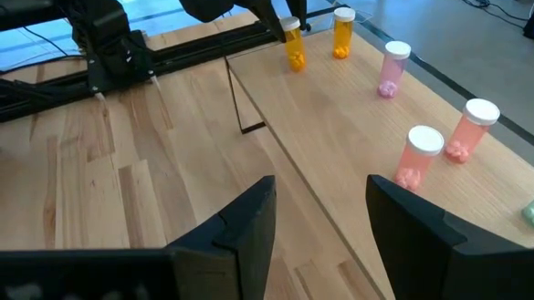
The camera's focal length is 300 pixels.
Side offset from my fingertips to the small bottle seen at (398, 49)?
Right by 9.4 centimetres.
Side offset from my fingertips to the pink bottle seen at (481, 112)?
Right by 14.1 centimetres.
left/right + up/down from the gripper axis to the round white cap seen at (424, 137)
Right by 8.6 centimetres, down by 2.5 centimetres.
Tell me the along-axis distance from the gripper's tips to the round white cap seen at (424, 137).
Roughly 11.6 centimetres.
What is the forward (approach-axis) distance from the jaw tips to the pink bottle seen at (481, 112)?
Roughly 13.9 centimetres.
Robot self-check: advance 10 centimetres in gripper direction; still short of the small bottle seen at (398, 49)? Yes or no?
Yes.
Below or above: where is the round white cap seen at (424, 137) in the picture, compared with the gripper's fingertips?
Above.
